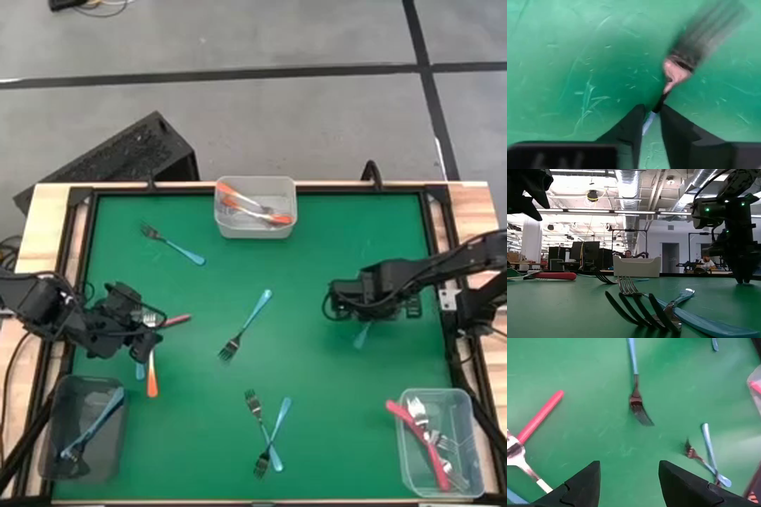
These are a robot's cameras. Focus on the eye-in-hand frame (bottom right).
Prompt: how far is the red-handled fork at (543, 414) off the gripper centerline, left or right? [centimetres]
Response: Approximately 9.3 centimetres to the left.

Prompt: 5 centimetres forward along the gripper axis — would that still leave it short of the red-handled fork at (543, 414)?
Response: Yes

